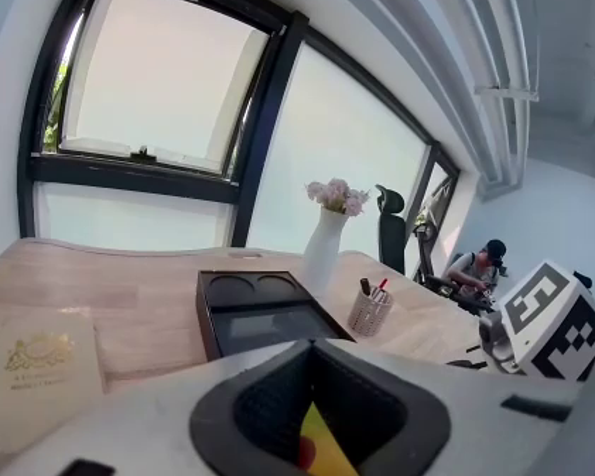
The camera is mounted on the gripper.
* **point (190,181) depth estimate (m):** 0.82
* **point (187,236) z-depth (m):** 0.93
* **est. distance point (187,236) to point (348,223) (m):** 1.06
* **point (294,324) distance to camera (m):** 0.34
